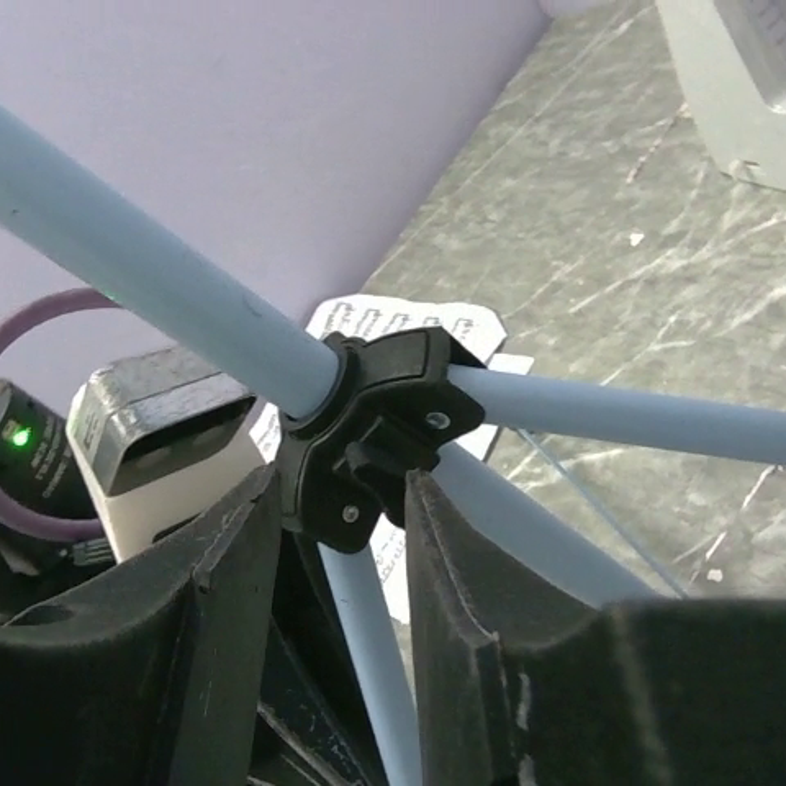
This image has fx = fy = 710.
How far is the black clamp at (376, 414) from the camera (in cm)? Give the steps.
Actual span ≈ 5.9 cm
Opposite edges: (289, 527), (443, 329)
Span in pixels = √((443 − 289)² + (527 − 329)²) = 251 px
Distance = focal length × actual span ÷ span in pixels = 710 × 5.9 ÷ 251 = 16.7 cm
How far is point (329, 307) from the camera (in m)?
0.793
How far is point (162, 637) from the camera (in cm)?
6.6
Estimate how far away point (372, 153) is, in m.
0.778
